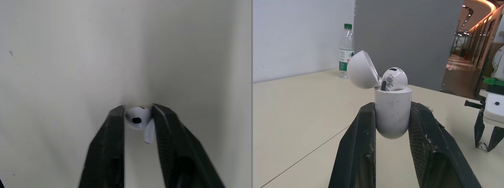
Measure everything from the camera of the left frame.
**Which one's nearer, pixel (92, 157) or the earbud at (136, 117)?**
pixel (92, 157)

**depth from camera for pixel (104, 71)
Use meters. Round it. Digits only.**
0.09

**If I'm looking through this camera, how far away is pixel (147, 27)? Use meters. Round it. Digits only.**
0.08

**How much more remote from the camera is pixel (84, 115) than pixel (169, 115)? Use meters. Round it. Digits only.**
0.03

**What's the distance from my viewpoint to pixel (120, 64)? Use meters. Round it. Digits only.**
0.09

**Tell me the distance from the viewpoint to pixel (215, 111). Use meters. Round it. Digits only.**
0.10

